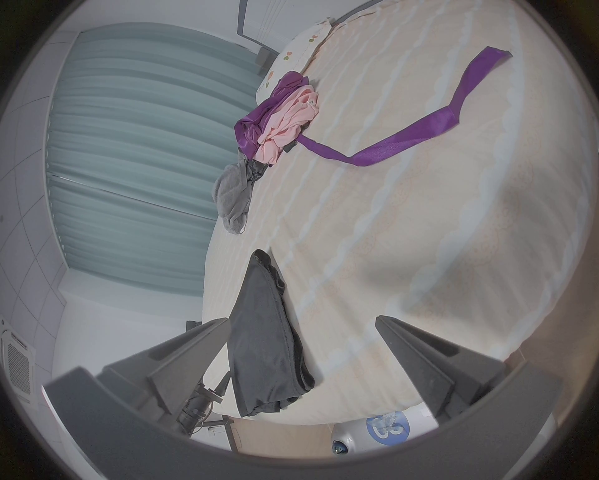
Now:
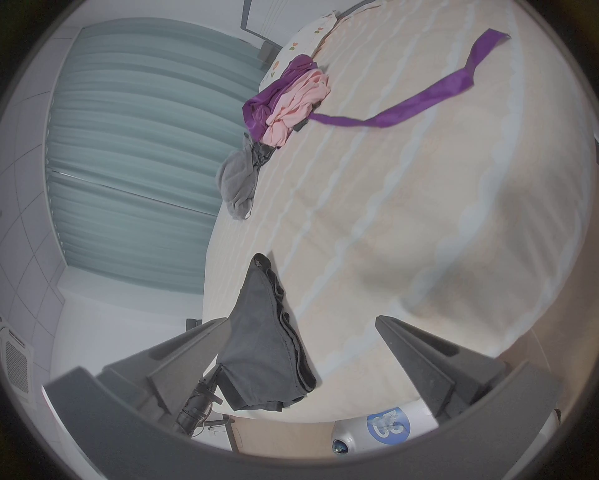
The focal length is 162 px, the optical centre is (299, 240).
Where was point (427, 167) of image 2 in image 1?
[394, 219]
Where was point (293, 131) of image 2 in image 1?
[283, 151]
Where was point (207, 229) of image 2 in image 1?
[206, 233]
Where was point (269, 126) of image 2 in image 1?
[260, 145]
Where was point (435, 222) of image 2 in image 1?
[392, 278]
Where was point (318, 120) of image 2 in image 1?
[305, 144]
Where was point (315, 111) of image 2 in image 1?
[304, 133]
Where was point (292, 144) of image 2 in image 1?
[282, 165]
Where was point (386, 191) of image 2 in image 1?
[355, 237]
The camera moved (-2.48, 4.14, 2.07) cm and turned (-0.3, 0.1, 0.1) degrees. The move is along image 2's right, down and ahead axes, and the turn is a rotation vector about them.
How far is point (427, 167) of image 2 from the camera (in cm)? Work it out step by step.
Same point in image 1: (394, 219)
Lens distortion: too large to triangulate
Estimated depth: about 10.5 cm
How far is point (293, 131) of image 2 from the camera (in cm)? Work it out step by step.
Same point in image 1: (283, 151)
Lens distortion: too large to triangulate
Estimated depth: about 35.5 cm
